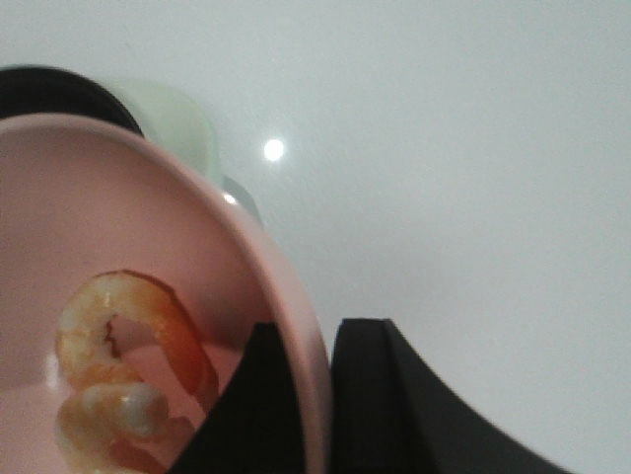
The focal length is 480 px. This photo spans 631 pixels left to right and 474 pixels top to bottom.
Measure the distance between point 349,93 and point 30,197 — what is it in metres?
0.222

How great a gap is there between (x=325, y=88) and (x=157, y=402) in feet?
0.774

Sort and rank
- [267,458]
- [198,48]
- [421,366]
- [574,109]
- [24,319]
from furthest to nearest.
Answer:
[198,48], [574,109], [24,319], [421,366], [267,458]

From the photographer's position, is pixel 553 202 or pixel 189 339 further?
pixel 553 202

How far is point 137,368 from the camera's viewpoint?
0.457 ft

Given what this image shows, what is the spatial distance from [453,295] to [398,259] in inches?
1.42

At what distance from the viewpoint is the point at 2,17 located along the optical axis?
0.352 meters

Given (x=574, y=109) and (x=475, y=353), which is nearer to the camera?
(x=475, y=353)

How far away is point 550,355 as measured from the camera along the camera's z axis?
257 millimetres

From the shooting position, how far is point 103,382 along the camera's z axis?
0.450ft

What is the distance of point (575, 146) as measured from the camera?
11.29 inches

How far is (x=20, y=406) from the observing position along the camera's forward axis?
145mm

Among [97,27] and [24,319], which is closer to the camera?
[24,319]

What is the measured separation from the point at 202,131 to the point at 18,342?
0.191 metres

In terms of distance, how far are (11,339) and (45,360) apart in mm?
12

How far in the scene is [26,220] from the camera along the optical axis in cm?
13.4

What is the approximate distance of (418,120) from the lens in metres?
0.304

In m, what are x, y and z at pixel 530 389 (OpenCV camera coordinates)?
(0.110, 0.084, 0.253)

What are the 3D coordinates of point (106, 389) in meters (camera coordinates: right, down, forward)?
(-0.058, 0.045, 0.133)

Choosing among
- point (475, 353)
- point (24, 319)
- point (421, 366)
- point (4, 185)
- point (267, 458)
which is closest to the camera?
point (267, 458)

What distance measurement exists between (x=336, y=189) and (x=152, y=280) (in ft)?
0.551

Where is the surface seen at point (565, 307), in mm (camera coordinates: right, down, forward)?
(132, 44, 262)

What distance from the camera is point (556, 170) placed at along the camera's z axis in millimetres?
284
